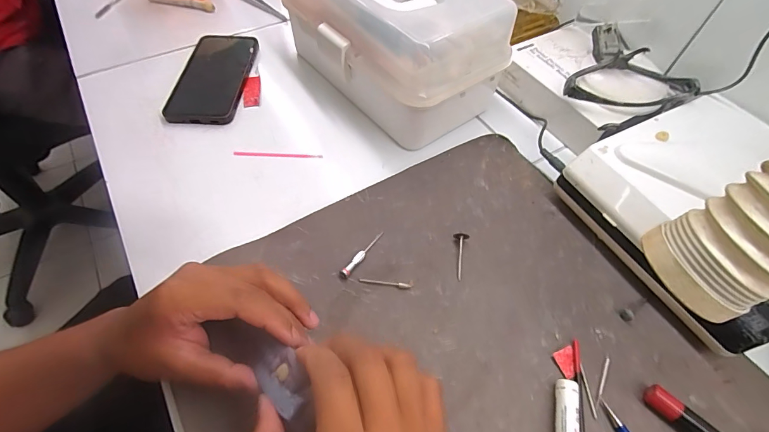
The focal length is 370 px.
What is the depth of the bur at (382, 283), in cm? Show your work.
Edge pixels: (358, 281), (412, 286)
Actual size parallel to the image plane ≈ 4.7 cm
Apparent size = √((412 − 358)² + (286 − 281)²) = 54 px
Distance = focal length × actual size / apparent size = 370 × 4.7 / 54 = 32.2 cm
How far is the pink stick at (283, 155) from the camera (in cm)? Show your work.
Edge pixels: (233, 153), (323, 157)
Actual size parallel to the image plane ≈ 10.0 cm
Apparent size = √((323 − 233)² + (157 − 153)²) = 90 px
Distance = focal length × actual size / apparent size = 370 × 10.0 / 90 = 41.1 cm
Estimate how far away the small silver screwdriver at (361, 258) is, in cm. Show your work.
Edge pixels: (383, 232), (340, 277)
Actual size parallel to the image plane ≈ 5.7 cm
Apparent size = √((383 − 340)² + (277 − 232)²) = 62 px
Distance = focal length × actual size / apparent size = 370 × 5.7 / 62 = 34.0 cm
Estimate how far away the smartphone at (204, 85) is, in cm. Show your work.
Edge pixels: (166, 121), (256, 39)
Actual size parallel to the image plane ≈ 15.6 cm
Apparent size = √((256 − 166)² + (121 − 39)²) = 122 px
Distance = focal length × actual size / apparent size = 370 × 15.6 / 122 = 47.3 cm
